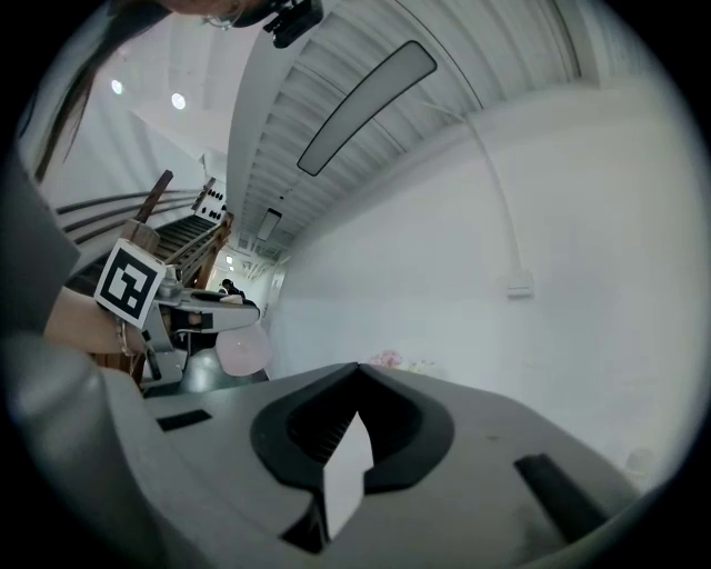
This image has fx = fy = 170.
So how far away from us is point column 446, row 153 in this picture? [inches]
Looks like 34.1 inches.

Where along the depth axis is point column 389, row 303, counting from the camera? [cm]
Depth: 88.4 centimetres.

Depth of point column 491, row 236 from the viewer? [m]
Its depth is about 0.567 metres.

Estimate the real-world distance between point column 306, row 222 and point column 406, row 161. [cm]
Somewhere around 201.2 centimetres.

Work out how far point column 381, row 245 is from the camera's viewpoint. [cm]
The camera is 108.9 centimetres from point column 381, row 245.

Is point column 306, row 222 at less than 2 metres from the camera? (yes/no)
no

